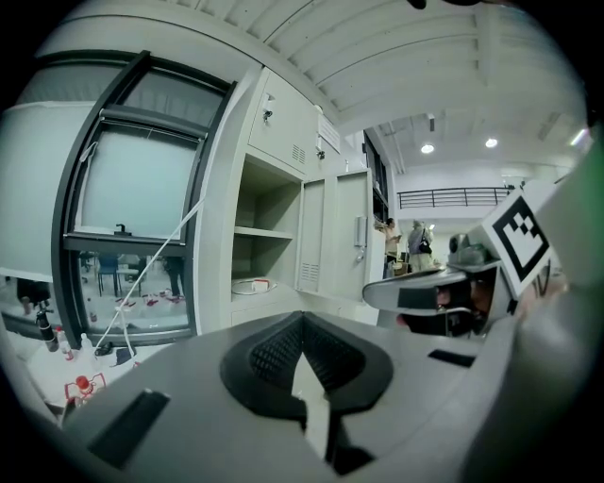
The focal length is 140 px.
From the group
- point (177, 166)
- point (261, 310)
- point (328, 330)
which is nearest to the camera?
point (328, 330)

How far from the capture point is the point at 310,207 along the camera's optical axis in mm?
521

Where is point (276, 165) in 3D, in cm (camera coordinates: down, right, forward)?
(-25.6, -8.3, 44.2)

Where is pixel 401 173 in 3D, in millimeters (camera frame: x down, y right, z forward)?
(-2763, 4016, 4721)

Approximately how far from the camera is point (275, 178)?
0.53m

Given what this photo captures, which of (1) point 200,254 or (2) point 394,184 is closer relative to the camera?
(1) point 200,254

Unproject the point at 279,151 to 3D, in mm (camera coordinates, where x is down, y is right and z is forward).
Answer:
(-315, -76, 445)

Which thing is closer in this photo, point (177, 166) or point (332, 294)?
point (332, 294)

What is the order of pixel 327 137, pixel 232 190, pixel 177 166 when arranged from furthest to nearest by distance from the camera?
pixel 177 166 > pixel 327 137 > pixel 232 190

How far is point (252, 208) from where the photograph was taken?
0.81 meters

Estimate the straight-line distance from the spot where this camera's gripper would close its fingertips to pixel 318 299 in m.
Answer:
0.56

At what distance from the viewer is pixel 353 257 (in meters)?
0.42

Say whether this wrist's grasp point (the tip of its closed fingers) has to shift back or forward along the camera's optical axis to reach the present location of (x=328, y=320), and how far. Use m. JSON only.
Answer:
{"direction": "back", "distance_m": 0.018}

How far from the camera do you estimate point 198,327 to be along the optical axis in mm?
772

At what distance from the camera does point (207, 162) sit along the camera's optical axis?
2.758 feet

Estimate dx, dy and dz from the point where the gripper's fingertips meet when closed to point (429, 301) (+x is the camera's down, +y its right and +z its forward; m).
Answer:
(-0.002, 0.101, -0.018)

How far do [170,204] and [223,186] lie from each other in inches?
29.56

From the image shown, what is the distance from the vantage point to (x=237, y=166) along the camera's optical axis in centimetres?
34.5

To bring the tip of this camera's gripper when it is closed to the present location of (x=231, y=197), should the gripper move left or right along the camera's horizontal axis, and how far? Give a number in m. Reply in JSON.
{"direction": "left", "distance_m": 0.190}

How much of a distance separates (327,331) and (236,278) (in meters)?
0.62

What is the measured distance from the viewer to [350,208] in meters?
0.43

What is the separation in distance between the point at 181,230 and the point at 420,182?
6.67 meters

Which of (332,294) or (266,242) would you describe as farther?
(266,242)

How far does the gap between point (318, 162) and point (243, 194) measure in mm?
453

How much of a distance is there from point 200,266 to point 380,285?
638 mm

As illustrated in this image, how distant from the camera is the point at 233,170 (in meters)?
0.34

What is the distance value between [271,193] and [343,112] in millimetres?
1870
